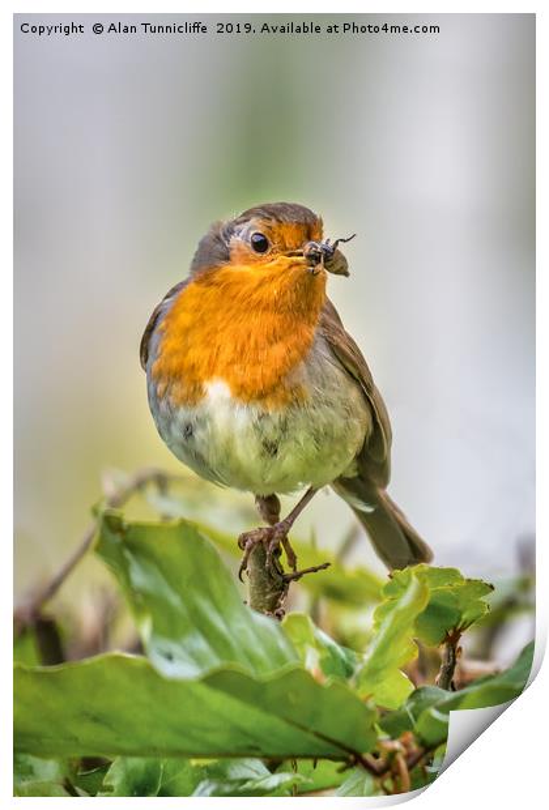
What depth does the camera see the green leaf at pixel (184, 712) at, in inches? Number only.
17.9
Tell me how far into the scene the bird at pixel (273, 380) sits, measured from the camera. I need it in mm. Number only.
488
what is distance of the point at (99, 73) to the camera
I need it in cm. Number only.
49.1
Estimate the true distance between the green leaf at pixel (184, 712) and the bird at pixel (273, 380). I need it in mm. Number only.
96
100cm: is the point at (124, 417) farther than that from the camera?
No
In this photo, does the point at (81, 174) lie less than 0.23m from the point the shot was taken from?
No
